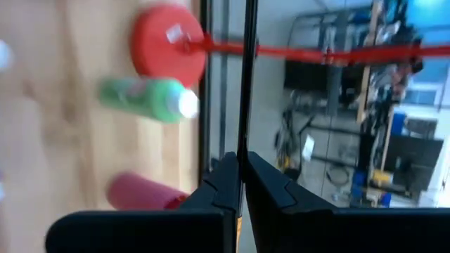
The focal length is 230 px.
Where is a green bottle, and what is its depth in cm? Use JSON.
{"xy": [157, 98], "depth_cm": 24.2}
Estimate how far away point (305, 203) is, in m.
0.060
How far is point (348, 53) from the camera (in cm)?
32.3
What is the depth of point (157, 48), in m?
0.352
